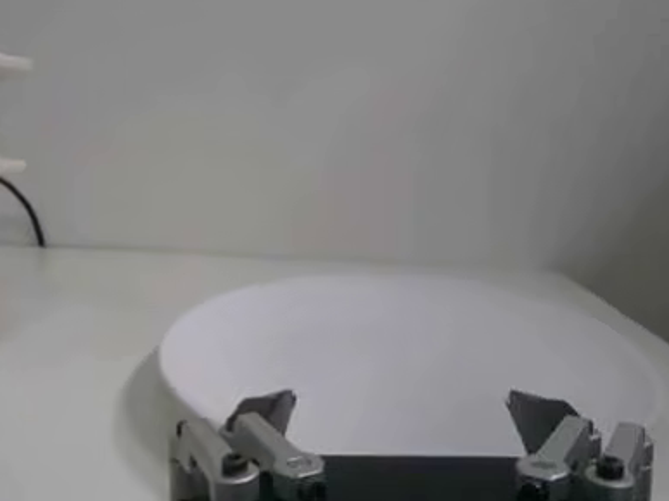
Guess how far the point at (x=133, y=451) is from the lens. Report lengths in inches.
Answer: 11.5
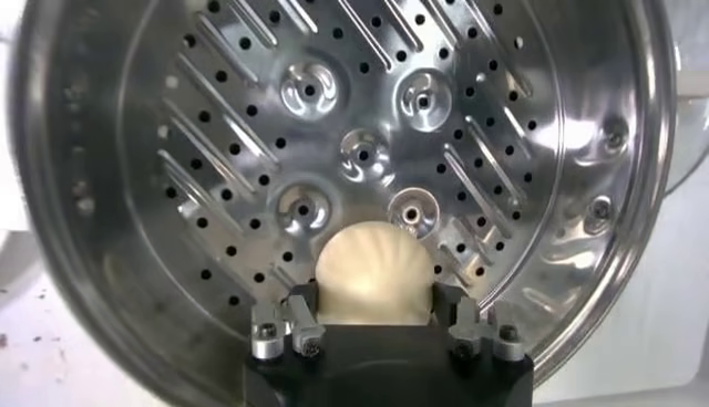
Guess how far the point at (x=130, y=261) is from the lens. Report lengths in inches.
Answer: 7.5
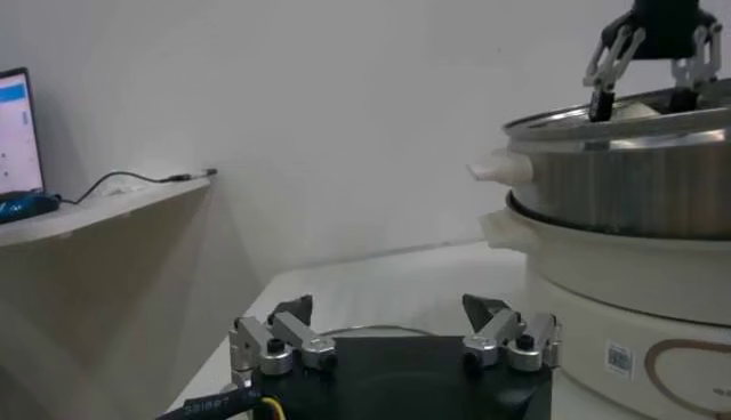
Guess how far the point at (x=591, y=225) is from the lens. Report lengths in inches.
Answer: 10.1
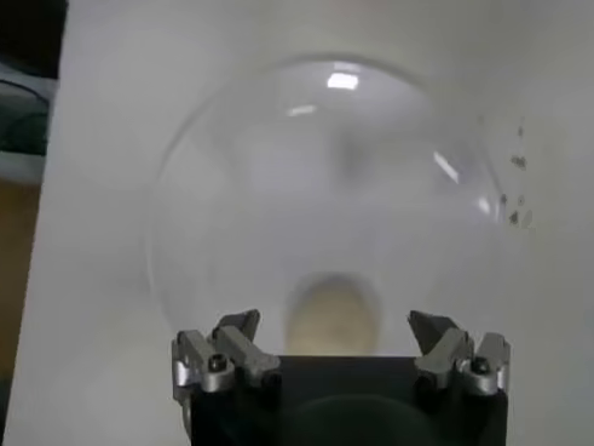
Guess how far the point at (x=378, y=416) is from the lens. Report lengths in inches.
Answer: 5.0
